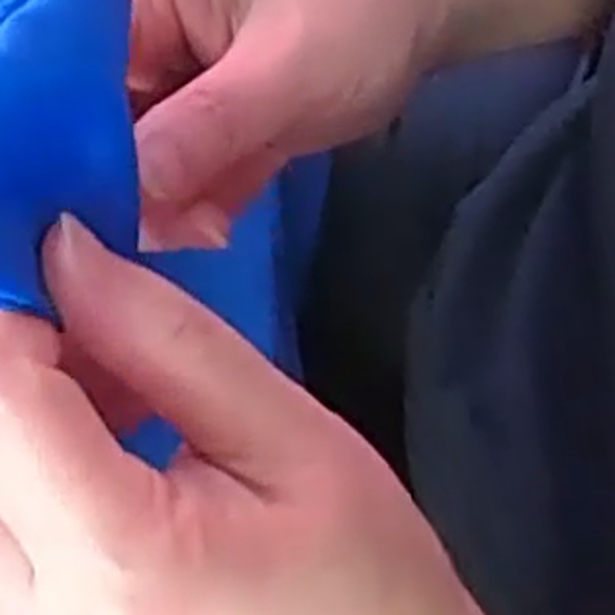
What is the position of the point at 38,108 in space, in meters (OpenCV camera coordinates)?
(-0.043, -0.032, 0.182)

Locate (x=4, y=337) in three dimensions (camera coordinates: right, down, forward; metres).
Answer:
(-0.045, 0.004, 0.172)

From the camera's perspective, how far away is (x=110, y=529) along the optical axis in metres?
0.174

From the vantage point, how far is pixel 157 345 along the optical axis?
19.0 centimetres

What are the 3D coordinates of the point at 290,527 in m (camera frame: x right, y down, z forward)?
(-0.003, 0.036, 0.194)

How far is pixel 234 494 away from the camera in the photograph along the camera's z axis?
0.634 ft

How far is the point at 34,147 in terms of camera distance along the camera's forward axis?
183 millimetres

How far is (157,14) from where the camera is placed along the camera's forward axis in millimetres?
249

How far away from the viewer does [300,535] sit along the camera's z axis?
195 millimetres

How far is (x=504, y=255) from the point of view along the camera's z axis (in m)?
0.359

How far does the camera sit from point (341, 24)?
257 millimetres

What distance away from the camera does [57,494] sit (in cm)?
17.1
